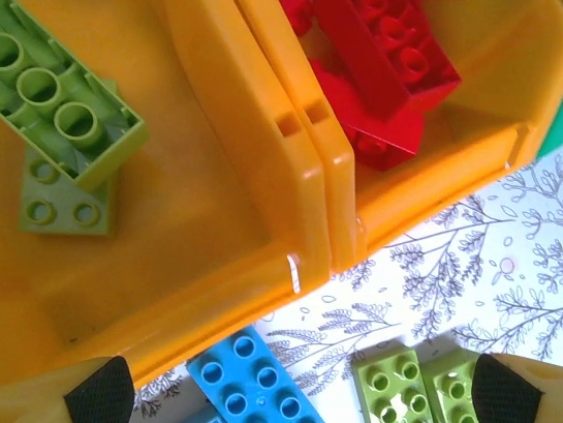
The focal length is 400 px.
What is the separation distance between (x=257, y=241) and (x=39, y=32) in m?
0.114

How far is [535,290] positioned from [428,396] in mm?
92

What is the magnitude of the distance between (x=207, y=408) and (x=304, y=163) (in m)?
0.122

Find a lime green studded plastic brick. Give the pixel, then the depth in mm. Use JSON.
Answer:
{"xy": [48, 93], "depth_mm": 141}

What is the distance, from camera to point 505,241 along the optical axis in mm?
222

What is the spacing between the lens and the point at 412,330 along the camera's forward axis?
0.668ft

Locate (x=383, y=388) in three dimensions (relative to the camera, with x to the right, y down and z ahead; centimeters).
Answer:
(4.8, 8.2, 18.3)

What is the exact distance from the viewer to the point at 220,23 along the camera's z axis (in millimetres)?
120

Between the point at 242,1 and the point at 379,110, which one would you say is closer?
the point at 242,1

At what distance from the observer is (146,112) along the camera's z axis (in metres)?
0.187

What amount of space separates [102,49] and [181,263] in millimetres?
103

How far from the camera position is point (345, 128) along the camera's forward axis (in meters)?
0.177

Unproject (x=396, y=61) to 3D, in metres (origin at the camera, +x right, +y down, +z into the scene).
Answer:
(0.046, -0.060, 0.161)

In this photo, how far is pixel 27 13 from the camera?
0.135 m

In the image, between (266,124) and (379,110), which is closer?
(266,124)

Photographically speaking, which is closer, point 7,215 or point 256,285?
point 256,285

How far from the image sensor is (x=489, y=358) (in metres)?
0.084

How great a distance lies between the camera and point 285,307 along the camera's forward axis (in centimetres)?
19.2
